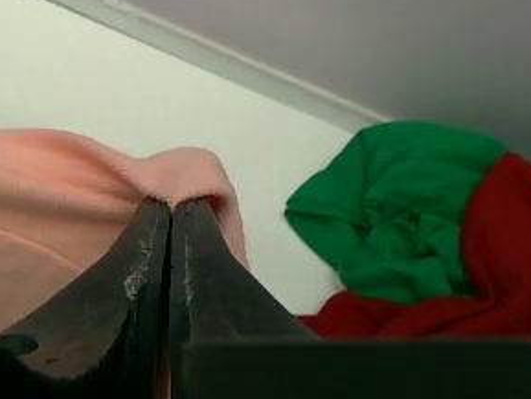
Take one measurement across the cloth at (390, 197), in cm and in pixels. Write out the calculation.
True span ≈ 15.5 cm
Edge pixels: (366, 295), (410, 122)
Span in the image = √((410 − 366)² + (295 − 122)²) = 179 px
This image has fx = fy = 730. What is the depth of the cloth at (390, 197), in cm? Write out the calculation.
Depth = focal length × true span ÷ span in the image = 730 × 15.5 ÷ 179 = 63.2 cm
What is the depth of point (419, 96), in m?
0.638
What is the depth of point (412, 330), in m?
0.519
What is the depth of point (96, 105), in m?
0.663
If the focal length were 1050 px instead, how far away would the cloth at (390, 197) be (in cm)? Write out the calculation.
Depth = focal length × true span ÷ span in the image = 1050 × 15.5 ÷ 179 = 90.9 cm
